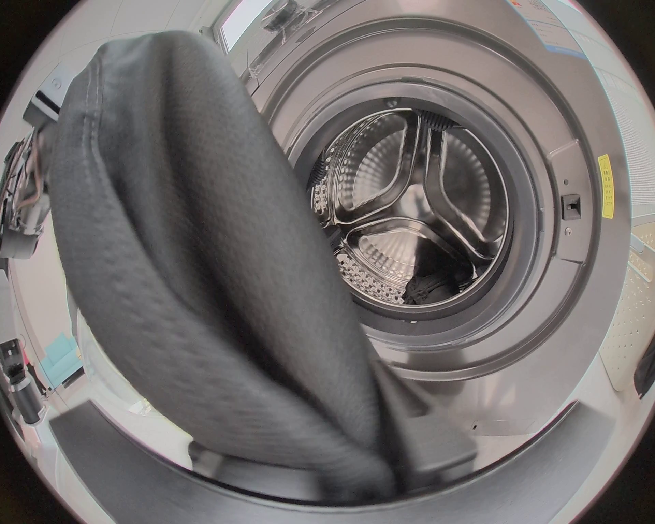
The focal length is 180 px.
What is the depth value of the round steel drum at (409, 197)? (Unit: m) Leave out the unit. Don't guess: give N/A if it isn't shown. Answer: 0.399
